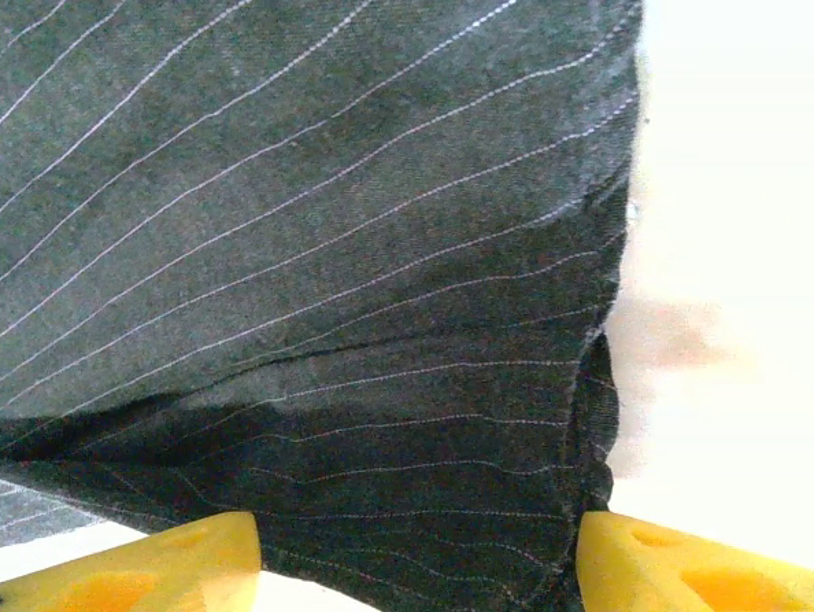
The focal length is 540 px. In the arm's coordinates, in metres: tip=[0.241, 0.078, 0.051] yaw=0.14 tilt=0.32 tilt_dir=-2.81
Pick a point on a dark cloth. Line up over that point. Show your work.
Dark cloth: pixel (300, 243)
Going straight down, the gripper lands at: (460, 433)
Error right in the image ≈ -0.039 m
Error up in the image ≈ 0.037 m
Image right, in the arm's axes = (cos(yaw), sin(yaw)) = (cos(0.14), sin(0.14)) = (0.990, 0.140)
Image up, in the arm's axes = (-sin(yaw), cos(yaw)) = (-0.140, 0.990)
Move = error right * image right + error up * image up = -0.039 * (0.990, 0.140) + 0.037 * (-0.140, 0.990) = (-0.044, 0.031) m
Goal = tip + move = (0.241, 0.078) + (-0.044, 0.031) = (0.197, 0.109) m
Distance to move = sqrt((-0.044)^2 + 0.031^2) = 0.054 m
Lined up before moving (within 0.02 m)? 0.054 >= 0.02, so no
